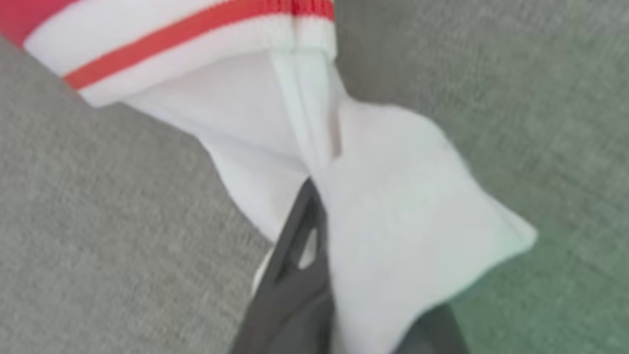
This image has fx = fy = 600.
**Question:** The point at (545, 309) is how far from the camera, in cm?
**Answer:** 11.3 cm.

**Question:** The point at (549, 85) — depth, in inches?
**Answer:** 4.2 in.

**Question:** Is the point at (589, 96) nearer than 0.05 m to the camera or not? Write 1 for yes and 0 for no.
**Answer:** 0

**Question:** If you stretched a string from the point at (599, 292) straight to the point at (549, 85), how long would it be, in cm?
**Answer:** 3.8 cm.

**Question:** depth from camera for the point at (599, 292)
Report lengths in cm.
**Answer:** 11.0 cm.

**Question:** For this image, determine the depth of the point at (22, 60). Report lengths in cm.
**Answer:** 14.3 cm.

